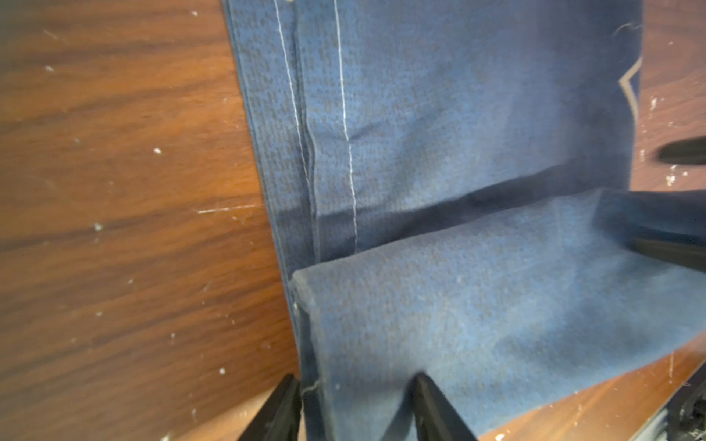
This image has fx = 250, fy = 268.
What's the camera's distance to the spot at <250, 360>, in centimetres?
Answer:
Estimated at 10.3 centimetres.
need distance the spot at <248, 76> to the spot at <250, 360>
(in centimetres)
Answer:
Roughly 10.4 centimetres.
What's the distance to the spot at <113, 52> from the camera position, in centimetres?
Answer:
7.8 centimetres.
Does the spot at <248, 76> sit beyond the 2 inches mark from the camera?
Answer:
yes
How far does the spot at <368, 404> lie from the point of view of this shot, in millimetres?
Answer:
Maybe 85 millimetres.
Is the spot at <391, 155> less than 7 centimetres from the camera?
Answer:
no
